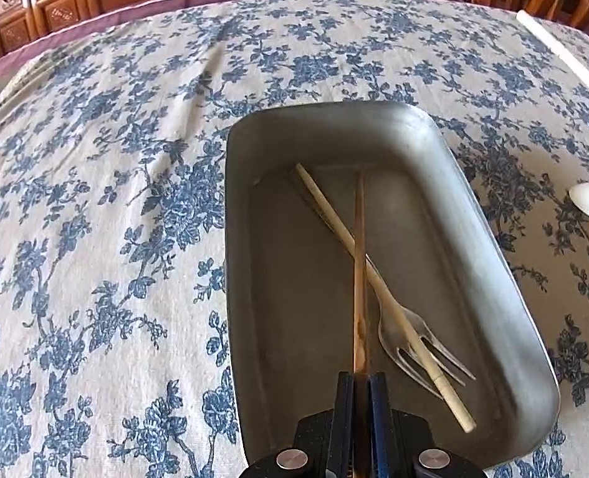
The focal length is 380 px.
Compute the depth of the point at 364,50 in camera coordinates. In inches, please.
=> Roughly 15.4in.
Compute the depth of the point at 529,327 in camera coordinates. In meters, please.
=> Roughly 0.134m.
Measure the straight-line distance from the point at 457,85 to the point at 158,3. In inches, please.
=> Roughly 39.0in.
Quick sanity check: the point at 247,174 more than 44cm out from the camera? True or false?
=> False.
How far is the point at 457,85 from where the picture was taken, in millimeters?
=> Roughly 346mm.
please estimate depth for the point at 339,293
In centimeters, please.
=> Roughly 20.7cm.
